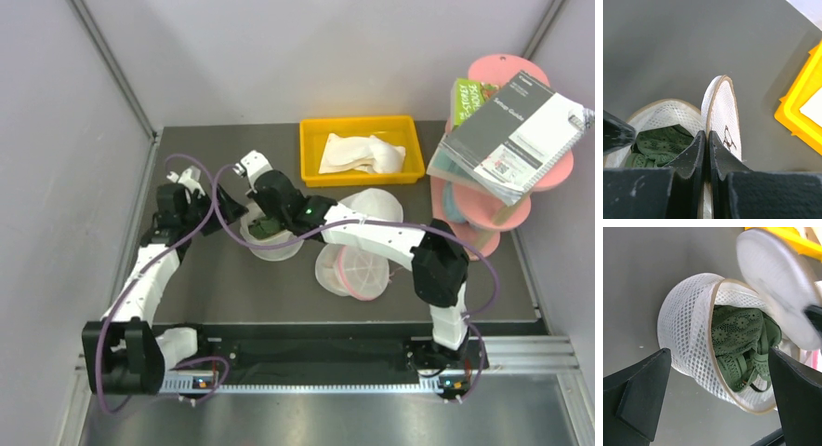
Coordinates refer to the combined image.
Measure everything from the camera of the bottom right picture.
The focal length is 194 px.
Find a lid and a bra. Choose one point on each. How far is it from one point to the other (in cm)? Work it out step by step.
Lid: at (778, 287), depth ≈ 18.3 cm
Bra: at (739, 337), depth ≈ 21.3 cm
Difference in the image plane ≈ 5.9 cm
Depth difference = 21.3 − 18.3 = 3.0 cm
Total distance = √(difference in the image plane² + depth difference²) = √(5.9² + 3.0²) = 6.6 cm
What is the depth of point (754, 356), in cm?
21.1
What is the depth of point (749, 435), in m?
0.395
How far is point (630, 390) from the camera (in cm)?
8.4
